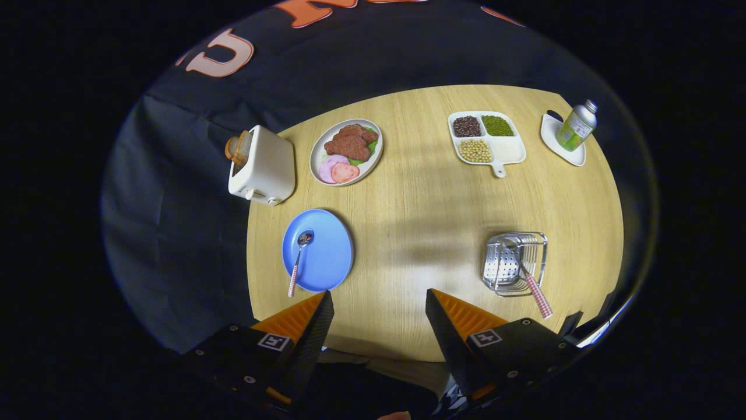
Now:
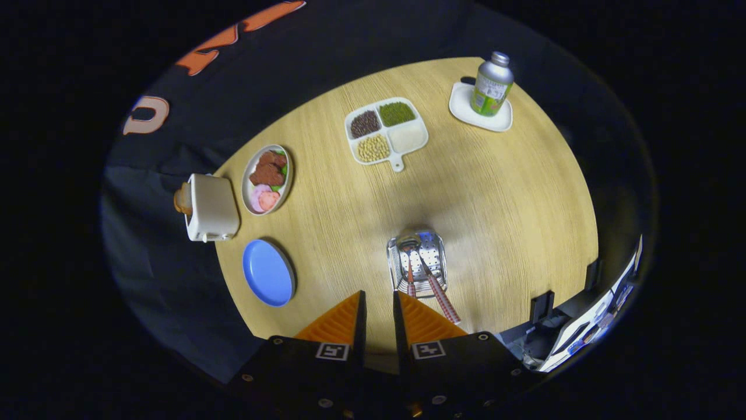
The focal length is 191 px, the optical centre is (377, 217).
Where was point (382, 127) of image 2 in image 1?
[485, 134]
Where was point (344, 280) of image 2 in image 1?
[413, 273]
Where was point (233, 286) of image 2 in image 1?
[256, 258]
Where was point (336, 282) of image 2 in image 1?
[400, 275]
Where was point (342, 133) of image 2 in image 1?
[443, 128]
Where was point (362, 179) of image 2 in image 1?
[461, 175]
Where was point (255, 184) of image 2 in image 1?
[330, 153]
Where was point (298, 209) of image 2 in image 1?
[379, 189]
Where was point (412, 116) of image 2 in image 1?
[512, 133]
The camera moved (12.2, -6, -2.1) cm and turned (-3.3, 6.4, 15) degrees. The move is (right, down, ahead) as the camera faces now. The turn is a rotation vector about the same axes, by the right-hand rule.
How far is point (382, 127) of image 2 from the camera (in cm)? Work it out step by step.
In image 1: (485, 134)
Lens distortion: too large to triangulate
Depth ≈ 34.6 cm
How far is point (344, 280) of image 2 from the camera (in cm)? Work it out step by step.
In image 1: (413, 273)
Lens distortion: too large to triangulate
Depth ≈ 37.6 cm
